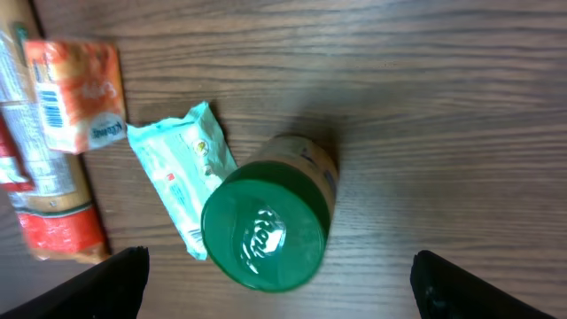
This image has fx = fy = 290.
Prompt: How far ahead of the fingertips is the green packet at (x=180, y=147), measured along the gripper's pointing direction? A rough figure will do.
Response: 5 inches

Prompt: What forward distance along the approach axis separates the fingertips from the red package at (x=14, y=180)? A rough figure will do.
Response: 6 inches

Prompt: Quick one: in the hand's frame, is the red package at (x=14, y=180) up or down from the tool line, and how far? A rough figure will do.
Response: Down 2 inches

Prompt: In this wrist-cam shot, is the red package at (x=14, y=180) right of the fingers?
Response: No

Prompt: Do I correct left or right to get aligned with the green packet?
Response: Left

